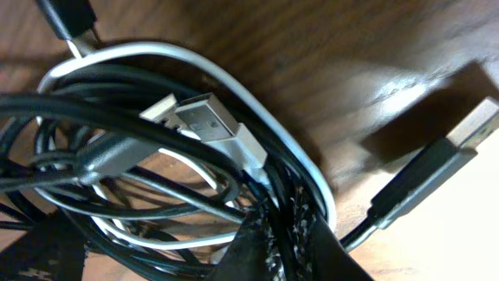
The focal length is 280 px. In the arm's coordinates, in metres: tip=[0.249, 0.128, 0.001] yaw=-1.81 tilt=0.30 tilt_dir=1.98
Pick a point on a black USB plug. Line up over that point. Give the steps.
Black USB plug: pixel (450, 146)
Going straight down, the gripper lands at: (284, 190)
Error right in the picture ≈ 0.045 m
Error up in the picture ≈ 0.037 m
Picture right, in the arm's axes = (cos(yaw), sin(yaw)) = (cos(-1.81), sin(-1.81)) = (-0.237, -0.972)
Picture up, in the arm's axes = (-sin(yaw), cos(yaw)) = (0.972, -0.237)
Move = error right × picture right + error up × picture up = 0.045 × (-0.237, -0.972) + 0.037 × (0.972, -0.237) = (0.025, -0.053) m
Goal = tip + move = (0.249, 0.128) + (0.025, -0.053) = (0.274, 0.075) m
Length of the move = √(0.025² + (-0.053)²) = 0.059 m
Lined up before the move (within 0.02 m)? 0.059 ≥ 0.02, so no
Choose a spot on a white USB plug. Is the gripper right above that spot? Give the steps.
White USB plug: pixel (212, 120)
Going straight down, the gripper lands at: (284, 190)
Error right in the picture ≈ -0.019 m
Error up in the picture ≈ 0.037 m
Picture right, in the arm's axes = (cos(yaw), sin(yaw)) = (cos(-1.81), sin(-1.81)) = (-0.237, -0.972)
Picture up, in the arm's axes = (-sin(yaw), cos(yaw)) = (0.972, -0.237)
Move = error right × picture right + error up × picture up = -0.019 × (-0.237, -0.972) + 0.037 × (0.972, -0.237) = (0.040, 0.010) m
Goal = tip + move = (0.249, 0.128) + (0.040, 0.010) = (0.289, 0.138) m
Length of the move = √(0.040² + 0.010²) = 0.041 m
Lined up (within 0.02 m)? 0.041 ≥ 0.02, so no
